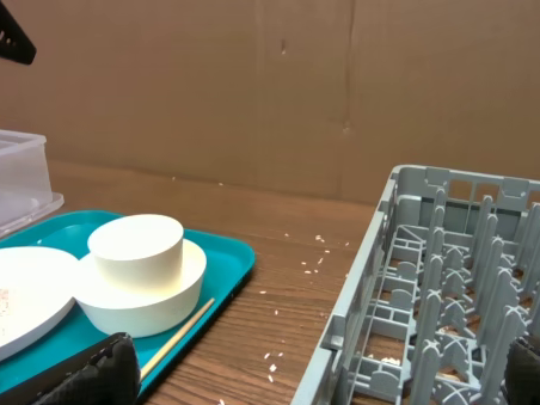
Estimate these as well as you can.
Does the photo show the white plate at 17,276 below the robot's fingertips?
no
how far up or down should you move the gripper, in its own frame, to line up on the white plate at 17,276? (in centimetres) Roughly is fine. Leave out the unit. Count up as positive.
-16
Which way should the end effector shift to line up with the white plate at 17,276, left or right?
left
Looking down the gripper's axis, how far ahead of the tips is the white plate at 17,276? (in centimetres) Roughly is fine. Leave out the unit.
27
